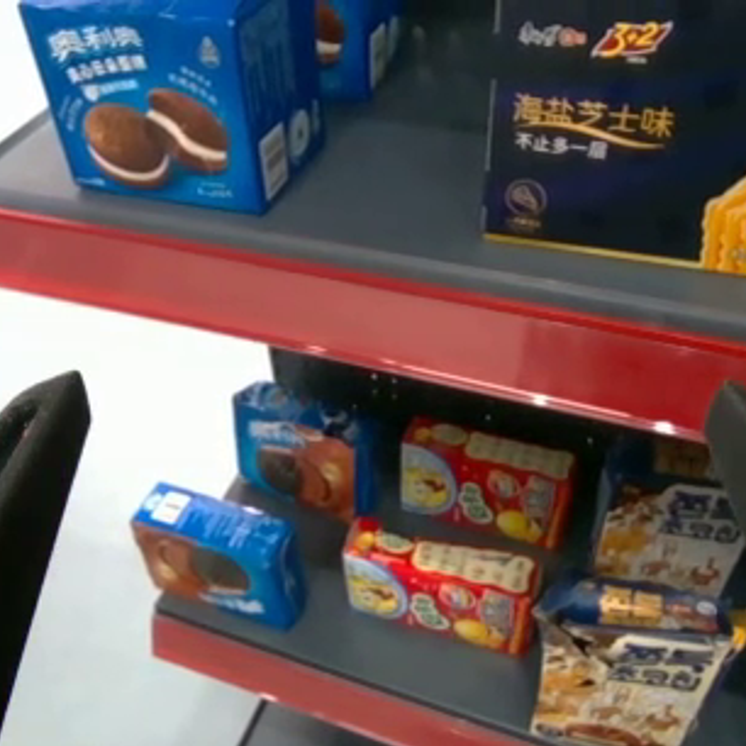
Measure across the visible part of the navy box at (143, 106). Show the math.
Physical size: about 12.3 cm
Opposite edges: (49, 106), (318, 106)
Apparent size = 318 - 49 = 269 px
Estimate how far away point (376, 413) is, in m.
0.698
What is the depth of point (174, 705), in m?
1.107
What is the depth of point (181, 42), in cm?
31.9
